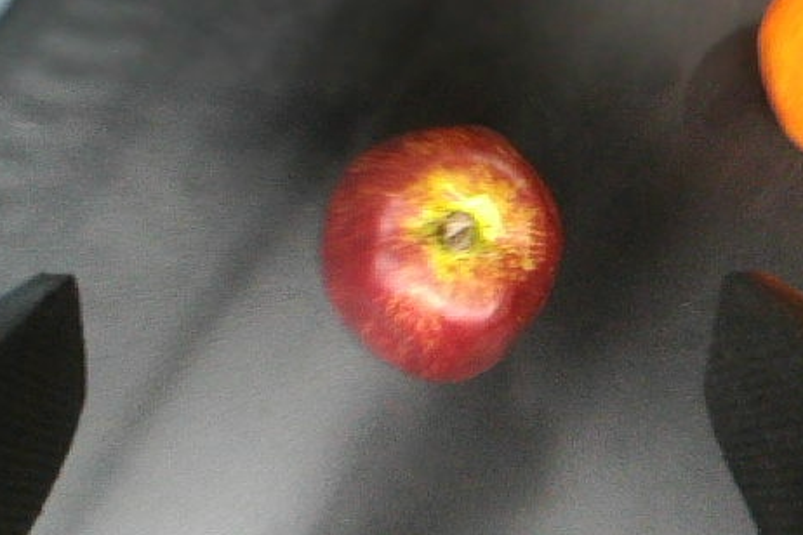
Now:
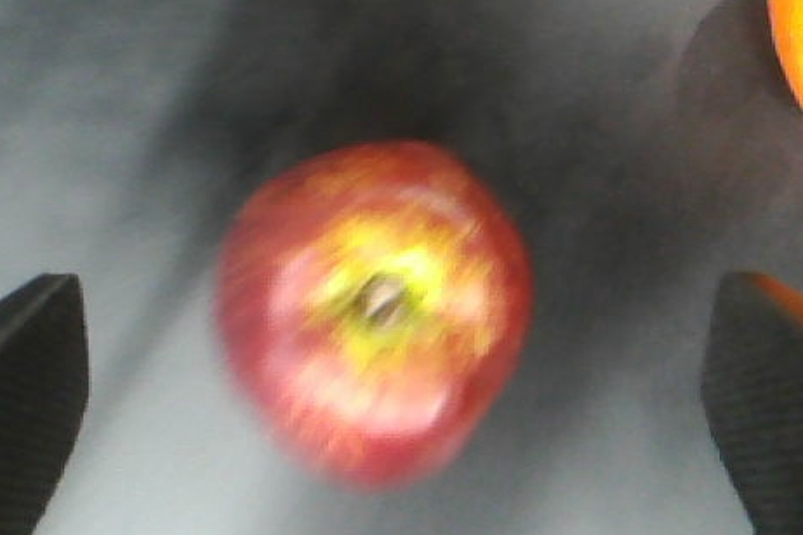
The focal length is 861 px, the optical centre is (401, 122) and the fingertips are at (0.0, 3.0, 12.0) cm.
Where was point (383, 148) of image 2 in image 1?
[458, 127]
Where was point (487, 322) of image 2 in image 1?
[531, 252]
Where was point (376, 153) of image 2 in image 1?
[454, 129]
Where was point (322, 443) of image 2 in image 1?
[412, 324]
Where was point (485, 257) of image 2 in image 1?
[532, 205]
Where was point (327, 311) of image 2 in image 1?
[418, 234]
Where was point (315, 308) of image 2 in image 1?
[410, 231]
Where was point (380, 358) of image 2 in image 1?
[454, 269]
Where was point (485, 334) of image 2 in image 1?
[529, 261]
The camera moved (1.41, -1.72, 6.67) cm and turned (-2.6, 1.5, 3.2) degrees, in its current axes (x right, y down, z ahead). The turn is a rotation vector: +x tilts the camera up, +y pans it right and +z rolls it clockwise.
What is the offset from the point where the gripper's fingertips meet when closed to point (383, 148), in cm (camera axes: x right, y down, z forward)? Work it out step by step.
Same point in image 1: (458, 127)
Lens distortion: small
With the camera's turn undone = (458, 127) rotated by (2.6, -1.5, -3.2) degrees = (435, 85)
Shift in y = 85 - 148 = -63 px
Pixels from centre = 85 - 122 = -37 px
Depth = (focal length * move down - pixels from centre * move ahead) / shift = (861 * (-1.72) - (-37) * 6.67) / (-63) = (-1480.92 - (-246.79)) / (-63) = -1234.13 / (-63) = 19.6 cm
Right of the camera = (x - centre x) * depth / focal length = (383 - 401) * 19.6 / 861 = -0.4 cm
Down from the camera = (y - centre y) * depth / focal length = (148 - 122) * 19.6 / 861 = 0.6 cm
From the fingertips = (right, down, depth) - fingertips = (-0.4, 0.6, 19.6) - (0.0, 3.0, 12.0) = (-0.4, -2.4, 7.6) cm
Between the fingers? no
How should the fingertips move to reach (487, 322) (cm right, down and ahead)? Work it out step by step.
Same point in image 1: (531, 252)
Lens distortion: small
With the camera's turn undone = (531, 252) rotated by (2.6, -1.5, -3.2) degrees = (513, 205)
Shift in y = 205 - 322 = -117 px
Pixels from centre = 205 - 122 = 83 px
Depth = (focal length * move down - pixels from centre * move ahead) / shift = (861 * (-1.72) - 83 * 6.67) / (-117) = (-1480.92 - 553.61) / (-117) = -2034.53 / (-117) = 17.4 cm
Right of the camera = (x - centre x) * depth / focal length = (487 - 401) * 17.4 / 861 = 1.7 cm
Down from the camera = (y - centre y) * depth / focal length = (322 - 122) * 17.4 / 861 = 4.0 cm
From the fingertips = (right, down, depth) - fingertips = (1.7, 4.0, 17.4) - (0.0, 3.0, 12.0) = (1.7, 1.0, 5.4) cm
Between the fingers? no
